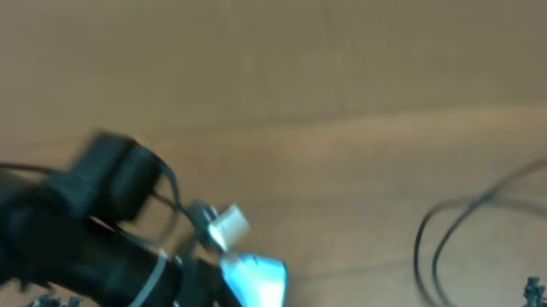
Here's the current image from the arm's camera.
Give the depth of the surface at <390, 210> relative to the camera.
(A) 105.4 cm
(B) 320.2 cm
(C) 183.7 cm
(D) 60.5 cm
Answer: D
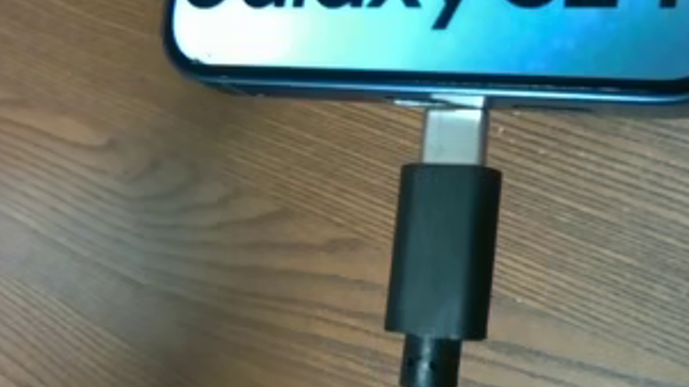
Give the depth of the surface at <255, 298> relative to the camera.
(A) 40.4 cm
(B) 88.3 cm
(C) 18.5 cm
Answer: A
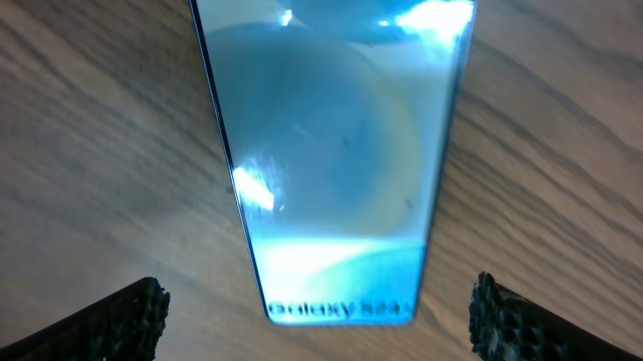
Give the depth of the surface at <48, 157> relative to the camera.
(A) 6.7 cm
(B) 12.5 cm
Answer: B
